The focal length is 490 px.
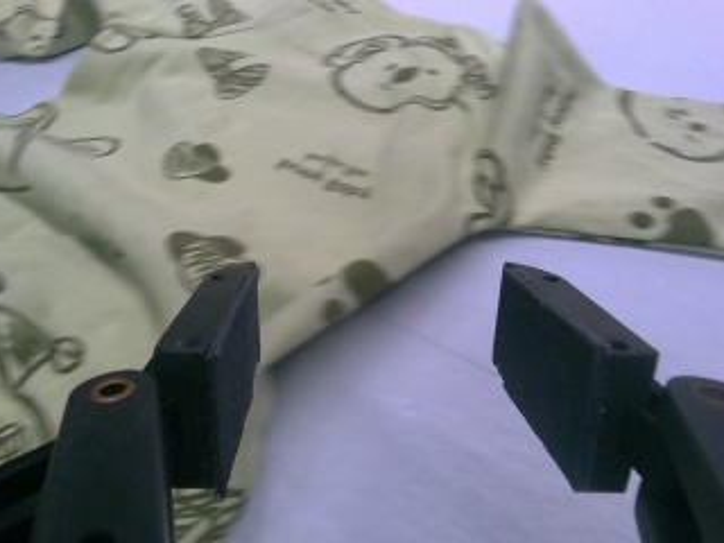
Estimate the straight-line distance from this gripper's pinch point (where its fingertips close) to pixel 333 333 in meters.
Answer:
0.058

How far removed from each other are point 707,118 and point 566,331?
0.652 feet

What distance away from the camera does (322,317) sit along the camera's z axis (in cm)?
14.1

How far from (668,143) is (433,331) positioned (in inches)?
5.44

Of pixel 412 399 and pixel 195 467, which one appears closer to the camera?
pixel 195 467

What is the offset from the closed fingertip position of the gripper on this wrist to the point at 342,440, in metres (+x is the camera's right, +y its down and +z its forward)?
(-0.008, 0.044, 0.033)

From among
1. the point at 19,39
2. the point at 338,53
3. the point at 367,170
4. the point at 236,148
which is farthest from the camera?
the point at 19,39

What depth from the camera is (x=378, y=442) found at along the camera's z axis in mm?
145

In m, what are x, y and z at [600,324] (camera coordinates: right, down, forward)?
(0.037, 0.008, 0.078)

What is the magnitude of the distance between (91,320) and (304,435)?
0.274 ft

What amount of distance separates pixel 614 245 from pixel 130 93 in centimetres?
24.2

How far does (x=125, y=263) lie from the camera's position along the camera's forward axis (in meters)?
0.172

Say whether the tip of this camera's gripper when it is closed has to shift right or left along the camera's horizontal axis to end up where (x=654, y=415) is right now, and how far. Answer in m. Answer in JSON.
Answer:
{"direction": "right", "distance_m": 0.038}

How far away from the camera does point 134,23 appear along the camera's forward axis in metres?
0.272

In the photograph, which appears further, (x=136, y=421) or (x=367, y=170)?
(x=367, y=170)

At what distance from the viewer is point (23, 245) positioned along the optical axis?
17.8cm

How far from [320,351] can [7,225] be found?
14.9cm

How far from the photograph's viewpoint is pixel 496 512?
132mm

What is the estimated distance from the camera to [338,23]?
0.907 ft

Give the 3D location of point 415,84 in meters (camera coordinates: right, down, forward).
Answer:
(0.024, -0.087, 0.229)

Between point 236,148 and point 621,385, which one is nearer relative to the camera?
point 621,385

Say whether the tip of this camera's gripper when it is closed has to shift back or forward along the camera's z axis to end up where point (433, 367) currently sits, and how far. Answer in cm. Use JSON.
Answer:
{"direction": "forward", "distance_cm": 4.5}

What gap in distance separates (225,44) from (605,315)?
0.847ft

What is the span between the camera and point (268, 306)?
5.92 inches

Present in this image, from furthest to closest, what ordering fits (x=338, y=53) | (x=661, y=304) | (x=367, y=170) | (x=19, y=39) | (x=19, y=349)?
(x=19, y=39) > (x=338, y=53) > (x=367, y=170) > (x=661, y=304) > (x=19, y=349)

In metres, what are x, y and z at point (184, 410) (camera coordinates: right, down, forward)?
(-0.026, 0.020, 0.070)

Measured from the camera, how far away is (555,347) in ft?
0.272
